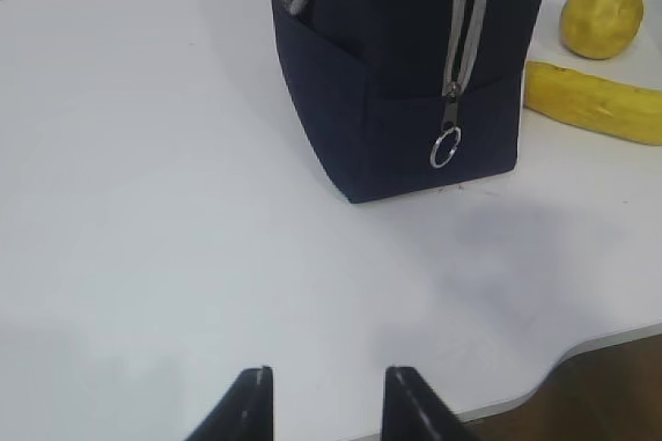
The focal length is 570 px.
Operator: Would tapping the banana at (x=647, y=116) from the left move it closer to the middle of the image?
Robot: No
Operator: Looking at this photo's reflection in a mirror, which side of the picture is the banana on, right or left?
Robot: Left
